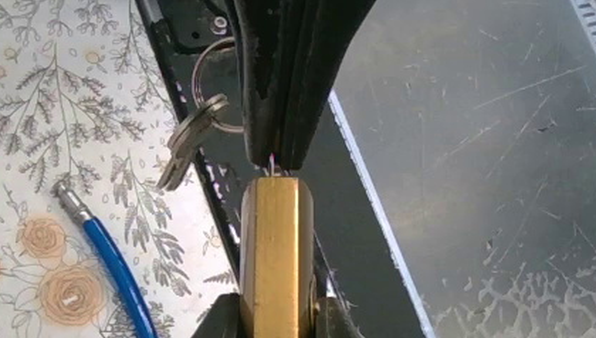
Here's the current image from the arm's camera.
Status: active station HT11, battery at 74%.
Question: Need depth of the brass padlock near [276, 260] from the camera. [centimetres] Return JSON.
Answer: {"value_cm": 11.4}

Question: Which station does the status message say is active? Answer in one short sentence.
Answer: The active station is HT11.

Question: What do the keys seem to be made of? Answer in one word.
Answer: Metal

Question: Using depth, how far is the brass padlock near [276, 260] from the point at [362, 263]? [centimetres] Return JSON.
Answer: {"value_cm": 36.0}

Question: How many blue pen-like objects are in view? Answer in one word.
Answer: One

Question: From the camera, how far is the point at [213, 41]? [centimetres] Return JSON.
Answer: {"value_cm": 48.1}

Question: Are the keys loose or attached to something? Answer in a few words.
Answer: Attached to a ring

